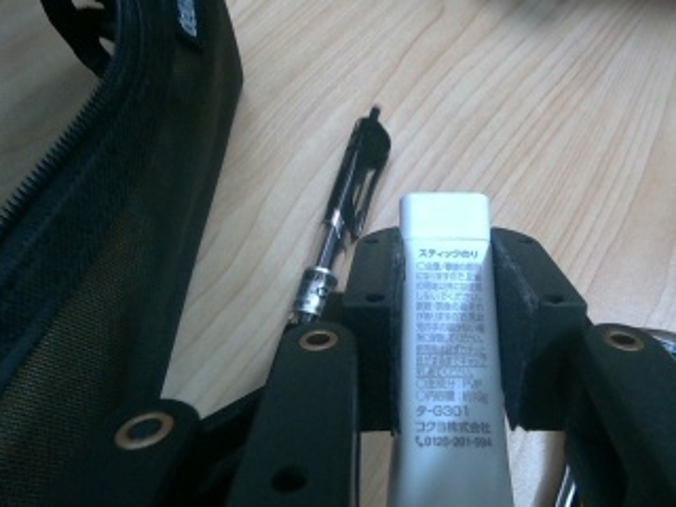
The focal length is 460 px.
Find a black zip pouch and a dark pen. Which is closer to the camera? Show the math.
Black zip pouch: at (72, 277), depth ~ 8.1 cm
Dark pen: at (366, 157), depth ~ 16.9 cm
Compare the depths: 8.1 < 16.9
Answer: black zip pouch
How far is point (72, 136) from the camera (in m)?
0.079
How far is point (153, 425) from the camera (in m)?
0.059
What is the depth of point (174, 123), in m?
0.111
